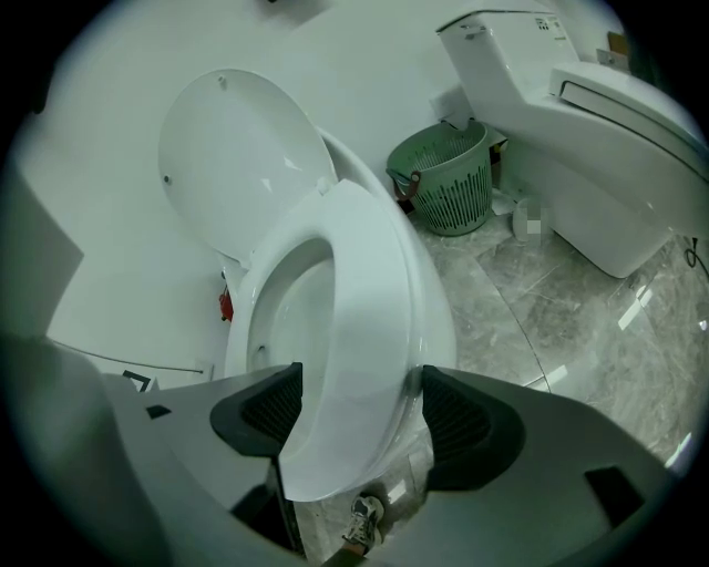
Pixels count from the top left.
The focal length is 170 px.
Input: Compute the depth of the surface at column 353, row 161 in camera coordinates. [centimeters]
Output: Estimated at 22.9 cm.
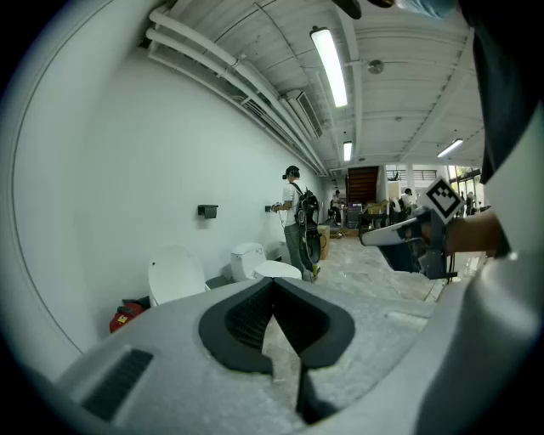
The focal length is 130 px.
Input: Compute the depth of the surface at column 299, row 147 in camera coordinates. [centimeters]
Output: Estimated at 302.7 cm.
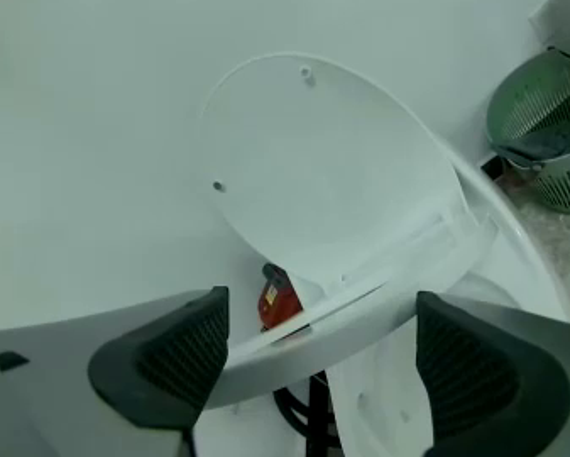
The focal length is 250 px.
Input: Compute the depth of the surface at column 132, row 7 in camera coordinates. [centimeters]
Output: Estimated at 47.6 cm.
